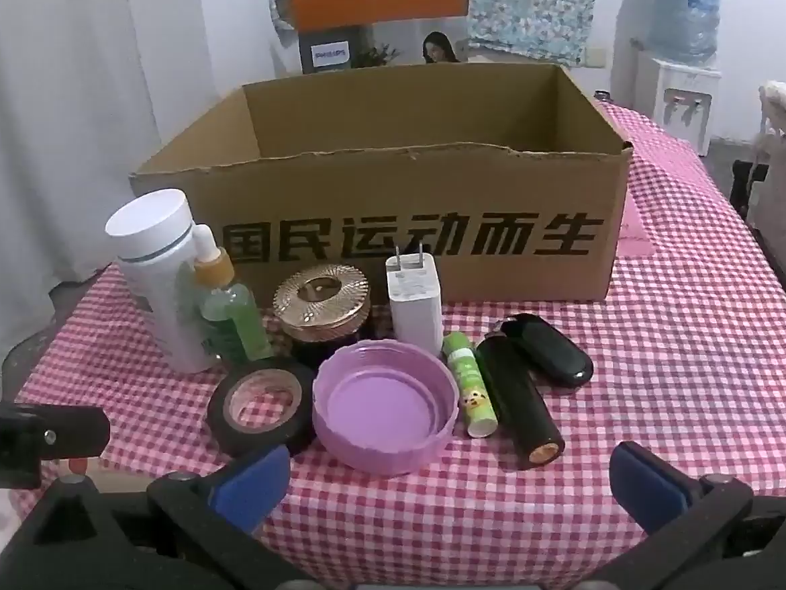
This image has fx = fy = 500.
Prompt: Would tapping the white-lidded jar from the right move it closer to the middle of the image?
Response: no

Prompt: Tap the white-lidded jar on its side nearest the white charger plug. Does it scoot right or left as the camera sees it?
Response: left

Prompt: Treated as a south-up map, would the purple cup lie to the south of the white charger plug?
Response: no

